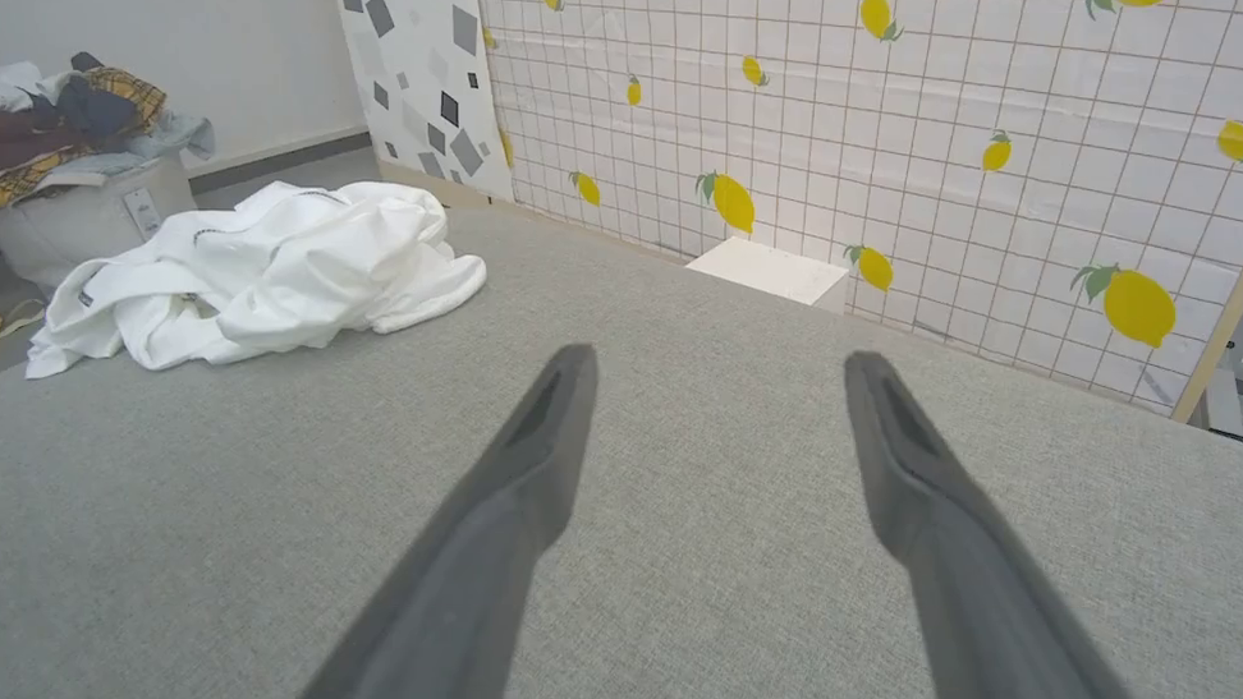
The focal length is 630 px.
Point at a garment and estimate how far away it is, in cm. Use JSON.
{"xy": [264, 277], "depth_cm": 36.8}
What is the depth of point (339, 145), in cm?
194.5
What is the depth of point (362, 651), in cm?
6.2
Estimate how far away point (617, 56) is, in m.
1.058
